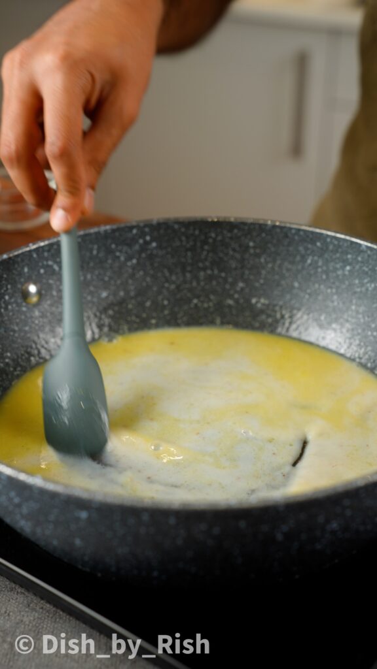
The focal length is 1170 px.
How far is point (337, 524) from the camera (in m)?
0.576
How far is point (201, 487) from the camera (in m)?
0.715
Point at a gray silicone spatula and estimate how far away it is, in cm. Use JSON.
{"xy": [73, 374], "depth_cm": 73.7}
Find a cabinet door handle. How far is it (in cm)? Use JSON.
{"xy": [299, 104], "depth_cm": 171.6}
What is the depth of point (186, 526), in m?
0.557
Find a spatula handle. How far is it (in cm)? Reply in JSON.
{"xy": [71, 286], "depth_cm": 75.0}
